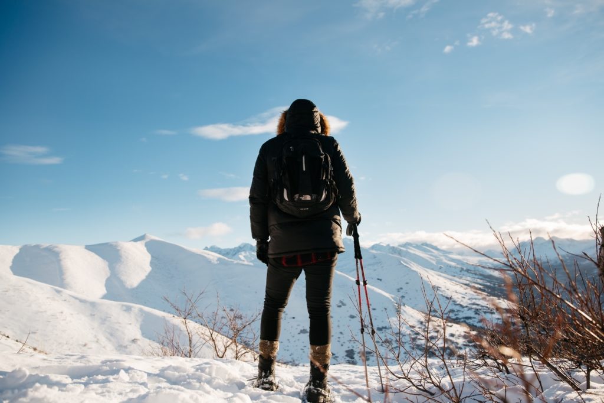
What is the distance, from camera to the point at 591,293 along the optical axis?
2.53 meters

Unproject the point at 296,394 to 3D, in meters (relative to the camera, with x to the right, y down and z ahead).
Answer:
(-0.05, 1.88, 3.22)

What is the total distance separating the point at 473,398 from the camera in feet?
9.05

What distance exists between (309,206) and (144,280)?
75.0 m

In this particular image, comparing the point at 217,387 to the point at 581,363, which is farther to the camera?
the point at 217,387

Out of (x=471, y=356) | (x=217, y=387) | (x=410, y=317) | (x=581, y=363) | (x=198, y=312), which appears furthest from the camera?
(x=410, y=317)

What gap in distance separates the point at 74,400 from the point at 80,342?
21.2 metres

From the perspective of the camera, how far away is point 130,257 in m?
78.5

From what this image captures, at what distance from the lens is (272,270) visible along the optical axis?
3.35 metres

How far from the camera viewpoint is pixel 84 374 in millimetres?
3090

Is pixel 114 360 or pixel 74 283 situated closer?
pixel 114 360

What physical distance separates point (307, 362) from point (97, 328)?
36209 mm

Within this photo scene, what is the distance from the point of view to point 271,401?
2.95m

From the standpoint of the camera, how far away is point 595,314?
215 cm

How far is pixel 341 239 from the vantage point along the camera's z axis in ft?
10.4

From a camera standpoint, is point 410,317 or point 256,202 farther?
point 410,317

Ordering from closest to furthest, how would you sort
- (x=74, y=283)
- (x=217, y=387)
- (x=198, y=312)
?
(x=217, y=387) → (x=198, y=312) → (x=74, y=283)

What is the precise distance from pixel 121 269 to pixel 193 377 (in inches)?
3053

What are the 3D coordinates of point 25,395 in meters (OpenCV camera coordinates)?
(-1.88, 1.32, 2.25)

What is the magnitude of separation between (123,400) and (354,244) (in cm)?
246

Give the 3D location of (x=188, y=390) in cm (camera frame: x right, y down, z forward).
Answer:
(-97, 161, 281)

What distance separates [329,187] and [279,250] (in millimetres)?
777

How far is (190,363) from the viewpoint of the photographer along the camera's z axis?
4.06 meters
